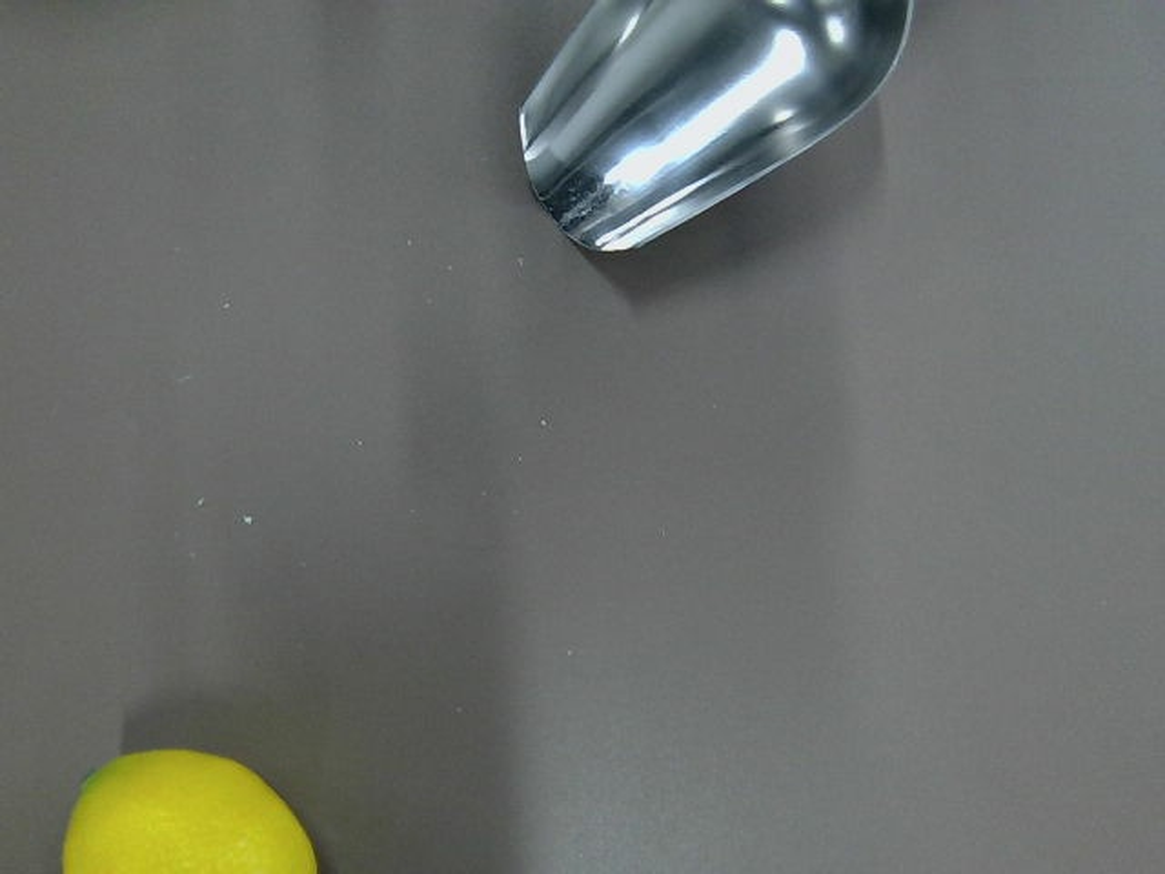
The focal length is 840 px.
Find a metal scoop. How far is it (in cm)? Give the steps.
Location: (668, 101)
Opposite edges: (521, 125), (840, 125)
Span in the image = 840 - 521 = 319 px
Real span ≈ 11.3 cm
Distance = focal length × real span / span in the image = 840 × 11.3 / 319 = 29.8 cm
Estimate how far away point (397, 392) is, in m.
0.321
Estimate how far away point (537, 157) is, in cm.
30.9
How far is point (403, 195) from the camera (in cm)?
32.5
